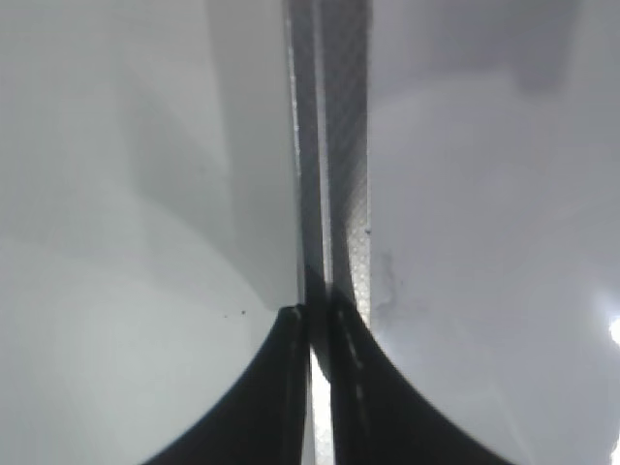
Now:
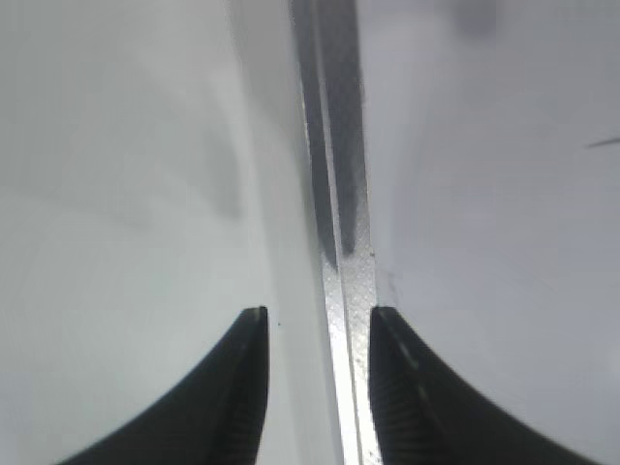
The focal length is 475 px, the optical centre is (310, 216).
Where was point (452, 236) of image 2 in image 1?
[470, 213]
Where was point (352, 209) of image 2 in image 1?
[346, 173]
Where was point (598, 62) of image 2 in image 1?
out of view
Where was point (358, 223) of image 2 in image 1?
[353, 191]
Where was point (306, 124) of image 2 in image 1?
[291, 53]
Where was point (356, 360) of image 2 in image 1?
hidden
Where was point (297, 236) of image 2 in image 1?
[274, 205]
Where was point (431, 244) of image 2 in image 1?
[443, 222]
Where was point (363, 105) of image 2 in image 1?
[370, 30]
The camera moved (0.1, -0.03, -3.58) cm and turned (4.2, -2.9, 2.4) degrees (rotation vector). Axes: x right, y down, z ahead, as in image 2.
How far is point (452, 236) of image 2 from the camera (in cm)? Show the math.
Match in image 1: (470, 213)
Lens distortion: small
Corrected for the turn = (470, 213) rotated by (-4.2, 2.9, -2.4) degrees = (498, 241)
Parallax in x = 498 − 452 = 46 px
Pixels from centre = 498 − 310 = 188 px
Depth = (focal length × move right − pixels from centre × move ahead) / parallax = (475 × 0.1 − 188 × (-3.58)) / 46 = (47.5 − (-673.04)) / 46 = 720.54 / 46 = 15.7 cm
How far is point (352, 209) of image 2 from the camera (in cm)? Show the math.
Match in image 1: (346, 173)
Lens distortion: small
Corrected for the turn = (346, 173) rotated by (-4.2, 2.9, -2.4) degrees = (369, 206)
Parallax in x = 369 − 352 = 17 px
Pixels from centre = 369 − 310 = 59 px
Depth = (focal length × move right − pixels from centre × move ahead) / parallax = (475 × 0.1 − 59 × (-3.58)) / 17 = (47.5 − (-211.22)) / 17 = 258.72 / 17 = 15.2 cm
